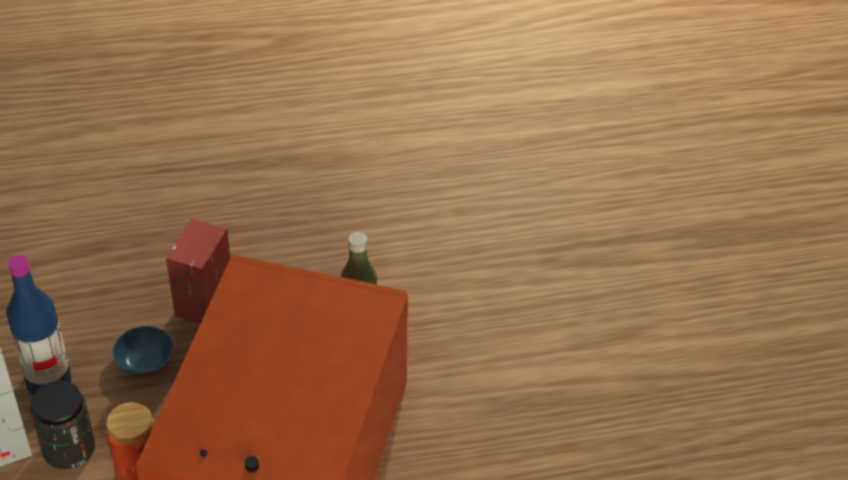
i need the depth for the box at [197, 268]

2.7 m

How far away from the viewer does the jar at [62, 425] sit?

2.5 m

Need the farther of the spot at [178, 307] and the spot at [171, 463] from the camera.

the spot at [178, 307]

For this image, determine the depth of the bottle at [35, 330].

2.6 m

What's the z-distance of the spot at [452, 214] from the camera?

3.0 m

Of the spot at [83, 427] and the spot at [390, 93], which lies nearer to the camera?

the spot at [83, 427]

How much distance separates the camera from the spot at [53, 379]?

2.7 m

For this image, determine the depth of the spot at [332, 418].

2.4 m

